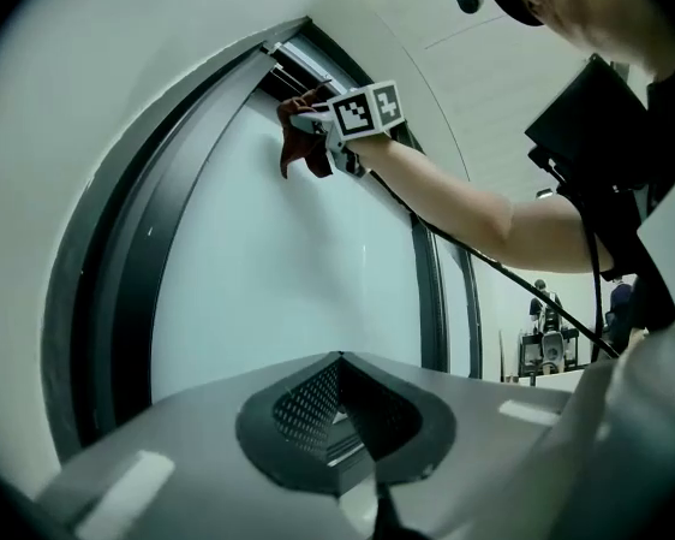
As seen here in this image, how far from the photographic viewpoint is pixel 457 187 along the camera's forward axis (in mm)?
224

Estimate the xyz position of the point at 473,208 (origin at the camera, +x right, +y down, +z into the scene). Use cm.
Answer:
(19.9, -8.9, 21.9)

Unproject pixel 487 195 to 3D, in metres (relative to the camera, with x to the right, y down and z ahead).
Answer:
(0.228, -0.113, 0.216)

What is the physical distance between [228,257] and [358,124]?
27.5 centimetres

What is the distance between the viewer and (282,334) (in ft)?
0.951

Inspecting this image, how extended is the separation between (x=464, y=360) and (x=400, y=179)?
6.155 ft

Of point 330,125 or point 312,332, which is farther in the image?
point 312,332

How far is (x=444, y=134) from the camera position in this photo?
1.220 metres

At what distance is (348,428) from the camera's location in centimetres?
28.9

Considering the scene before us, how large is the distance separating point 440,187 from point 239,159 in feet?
1.152

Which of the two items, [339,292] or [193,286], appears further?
[339,292]

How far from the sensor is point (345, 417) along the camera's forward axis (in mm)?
313

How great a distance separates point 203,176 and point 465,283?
98.78 inches

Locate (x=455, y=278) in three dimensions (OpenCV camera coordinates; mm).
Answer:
(1109, 83, 1518)

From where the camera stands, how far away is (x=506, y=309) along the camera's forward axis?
2.247 m

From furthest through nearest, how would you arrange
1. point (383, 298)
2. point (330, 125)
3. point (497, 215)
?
point (383, 298) > point (330, 125) > point (497, 215)

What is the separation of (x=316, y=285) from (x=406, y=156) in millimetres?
280

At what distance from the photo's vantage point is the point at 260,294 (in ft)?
0.913

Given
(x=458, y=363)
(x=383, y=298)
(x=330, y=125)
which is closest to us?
(x=330, y=125)

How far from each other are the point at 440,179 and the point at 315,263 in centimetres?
27.1

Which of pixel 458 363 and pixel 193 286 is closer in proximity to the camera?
pixel 193 286

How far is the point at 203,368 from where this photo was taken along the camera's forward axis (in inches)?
7.84

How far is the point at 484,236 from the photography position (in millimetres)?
227
